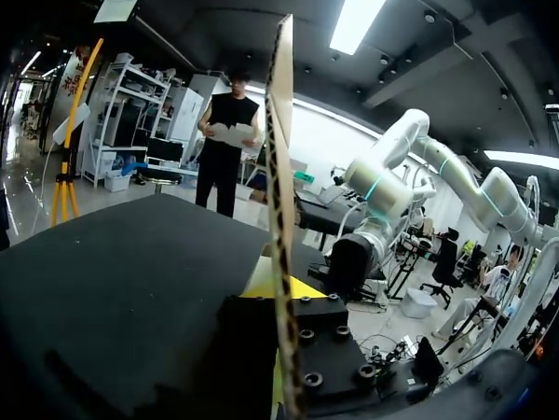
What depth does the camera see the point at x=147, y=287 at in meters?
Around 0.26 meters
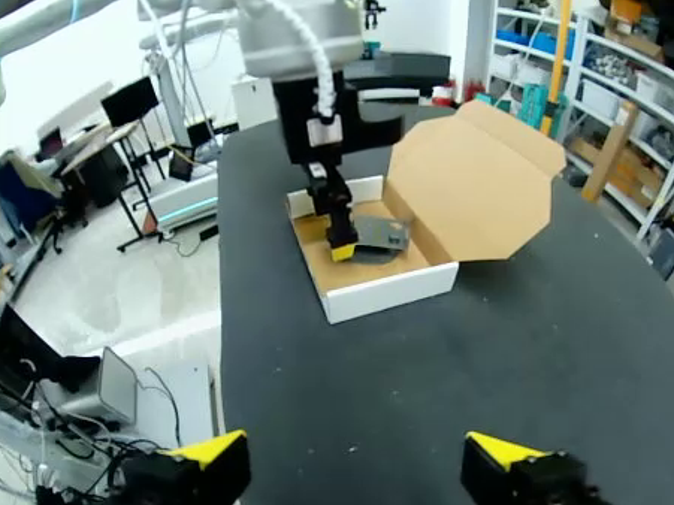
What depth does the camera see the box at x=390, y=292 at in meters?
Around 0.30 meters
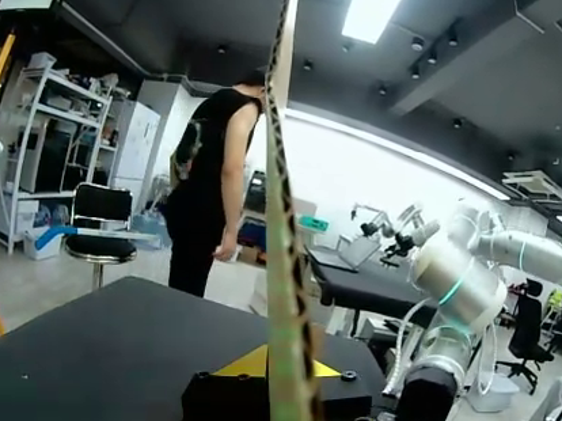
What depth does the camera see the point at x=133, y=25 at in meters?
Around 2.92 meters
